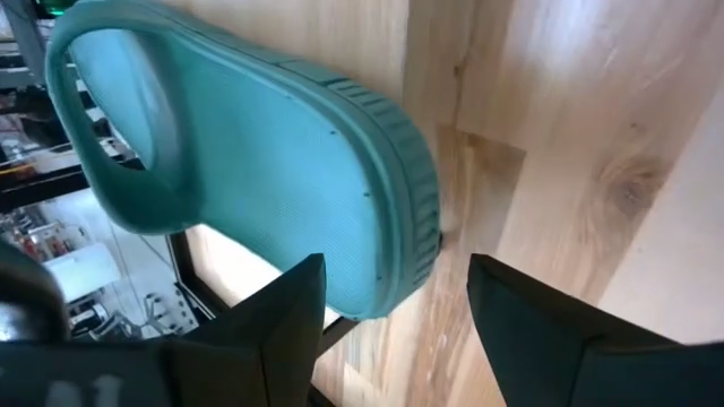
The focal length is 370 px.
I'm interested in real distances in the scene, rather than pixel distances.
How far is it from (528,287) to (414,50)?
116 millimetres

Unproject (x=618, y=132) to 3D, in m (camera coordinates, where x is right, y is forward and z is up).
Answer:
(0.084, 0.119, 0.024)

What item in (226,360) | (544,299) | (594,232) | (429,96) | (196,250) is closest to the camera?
(226,360)

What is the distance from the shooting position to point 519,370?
0.077 m

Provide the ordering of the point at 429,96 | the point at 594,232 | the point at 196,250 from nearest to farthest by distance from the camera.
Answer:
the point at 594,232, the point at 429,96, the point at 196,250

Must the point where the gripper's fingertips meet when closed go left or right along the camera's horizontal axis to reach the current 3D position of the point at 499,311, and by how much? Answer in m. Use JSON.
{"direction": "right", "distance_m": 0.021}

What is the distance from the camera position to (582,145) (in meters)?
0.128

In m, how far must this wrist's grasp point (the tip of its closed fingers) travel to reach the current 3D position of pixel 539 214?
0.073

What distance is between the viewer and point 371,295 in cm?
12.2

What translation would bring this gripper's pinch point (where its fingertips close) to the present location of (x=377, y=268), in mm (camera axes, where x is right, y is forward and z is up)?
(-6, 6, 0)

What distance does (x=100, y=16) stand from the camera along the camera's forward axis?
0.138m

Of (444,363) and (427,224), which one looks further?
(444,363)

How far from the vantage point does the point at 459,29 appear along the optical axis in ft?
0.465

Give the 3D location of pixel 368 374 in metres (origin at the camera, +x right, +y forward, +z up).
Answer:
(0.003, 0.291, -0.134)

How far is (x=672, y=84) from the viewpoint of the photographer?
106 mm

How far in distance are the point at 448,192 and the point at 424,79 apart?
5.3 centimetres

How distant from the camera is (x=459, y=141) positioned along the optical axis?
0.525 ft

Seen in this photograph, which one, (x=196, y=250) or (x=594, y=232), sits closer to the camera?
(x=594, y=232)

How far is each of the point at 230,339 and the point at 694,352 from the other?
0.201ft

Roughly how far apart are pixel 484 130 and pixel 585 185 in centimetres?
4.3

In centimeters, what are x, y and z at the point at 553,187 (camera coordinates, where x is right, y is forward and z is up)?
(7.3, 14.0, 0.8)

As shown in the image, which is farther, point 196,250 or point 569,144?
point 196,250

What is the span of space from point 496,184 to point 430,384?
0.153m

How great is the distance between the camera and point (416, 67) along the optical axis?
161 mm

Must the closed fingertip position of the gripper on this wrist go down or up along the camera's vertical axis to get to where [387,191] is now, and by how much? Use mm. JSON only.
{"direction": "up", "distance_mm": 23}

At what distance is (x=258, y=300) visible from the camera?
0.243 feet

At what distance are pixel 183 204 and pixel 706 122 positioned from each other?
0.227 metres
